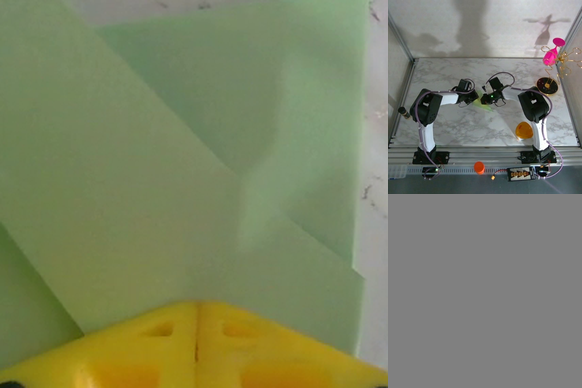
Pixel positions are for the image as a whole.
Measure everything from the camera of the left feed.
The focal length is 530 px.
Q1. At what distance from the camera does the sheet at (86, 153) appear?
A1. Roughly 7.1 cm from the viewpoint.

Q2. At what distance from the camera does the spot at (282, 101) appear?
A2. Roughly 9.3 cm from the viewpoint.

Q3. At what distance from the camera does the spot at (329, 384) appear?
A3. Roughly 6.6 cm from the viewpoint.

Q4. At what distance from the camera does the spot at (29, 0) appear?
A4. Roughly 6.0 cm from the viewpoint.

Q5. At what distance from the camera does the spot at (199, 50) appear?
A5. Roughly 7.9 cm from the viewpoint.

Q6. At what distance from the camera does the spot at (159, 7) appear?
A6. Roughly 7.3 cm from the viewpoint.

